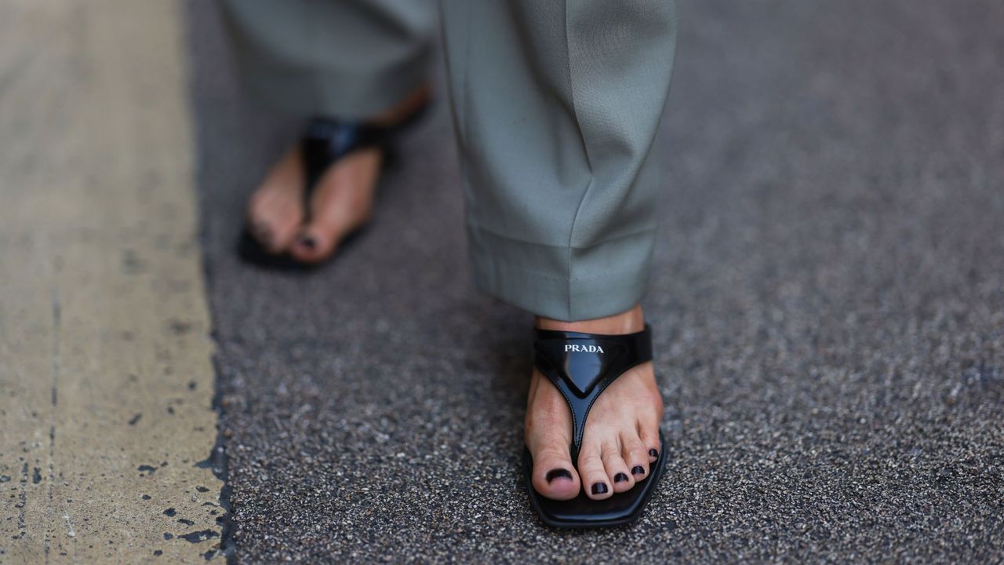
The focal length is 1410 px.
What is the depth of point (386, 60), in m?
1.240
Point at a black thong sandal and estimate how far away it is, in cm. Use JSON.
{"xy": [581, 390], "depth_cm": 98.2}
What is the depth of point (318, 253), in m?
1.224
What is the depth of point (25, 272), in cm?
120.3
